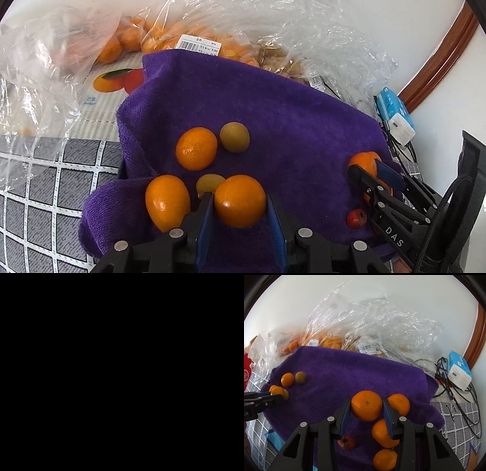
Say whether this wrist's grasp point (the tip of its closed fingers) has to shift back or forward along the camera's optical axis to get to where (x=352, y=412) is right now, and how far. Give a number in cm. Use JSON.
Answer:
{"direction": "back", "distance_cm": 2.3}

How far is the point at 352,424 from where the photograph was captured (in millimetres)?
124

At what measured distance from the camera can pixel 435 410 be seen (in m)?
0.099

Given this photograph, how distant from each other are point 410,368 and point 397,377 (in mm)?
33

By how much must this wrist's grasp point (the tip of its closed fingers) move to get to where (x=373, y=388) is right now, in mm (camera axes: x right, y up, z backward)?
(11, 16, -41)

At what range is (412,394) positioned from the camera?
155 mm

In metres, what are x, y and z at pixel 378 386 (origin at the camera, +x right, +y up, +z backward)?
(0.021, -0.017, -0.174)

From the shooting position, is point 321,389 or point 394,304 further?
point 394,304

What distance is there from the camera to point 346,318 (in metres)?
0.237

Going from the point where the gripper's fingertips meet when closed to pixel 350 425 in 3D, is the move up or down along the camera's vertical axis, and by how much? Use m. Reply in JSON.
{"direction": "down", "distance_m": 0.035}

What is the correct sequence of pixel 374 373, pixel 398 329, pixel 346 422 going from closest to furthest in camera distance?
1. pixel 346 422
2. pixel 374 373
3. pixel 398 329

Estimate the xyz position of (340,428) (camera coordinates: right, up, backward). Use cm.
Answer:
(-2.2, -4.2, -6.7)

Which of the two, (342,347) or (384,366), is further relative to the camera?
(342,347)

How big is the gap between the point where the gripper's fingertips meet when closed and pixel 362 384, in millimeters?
55

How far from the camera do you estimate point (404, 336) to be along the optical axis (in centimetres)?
22.3

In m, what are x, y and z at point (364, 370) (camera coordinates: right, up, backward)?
(-0.006, 0.016, -0.195)

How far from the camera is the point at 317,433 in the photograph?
6.2cm

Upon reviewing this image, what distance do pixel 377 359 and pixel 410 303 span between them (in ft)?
0.751

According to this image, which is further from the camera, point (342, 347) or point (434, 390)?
point (342, 347)

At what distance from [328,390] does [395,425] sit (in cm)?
13.6

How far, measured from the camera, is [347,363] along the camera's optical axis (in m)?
0.201

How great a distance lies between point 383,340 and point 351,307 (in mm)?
143

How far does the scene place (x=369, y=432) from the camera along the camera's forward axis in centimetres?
11.8

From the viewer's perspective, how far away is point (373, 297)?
8.02 inches

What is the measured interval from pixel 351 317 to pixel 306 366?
0.188 meters

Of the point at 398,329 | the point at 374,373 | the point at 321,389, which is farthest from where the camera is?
the point at 398,329

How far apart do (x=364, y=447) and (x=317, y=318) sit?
36.0 cm
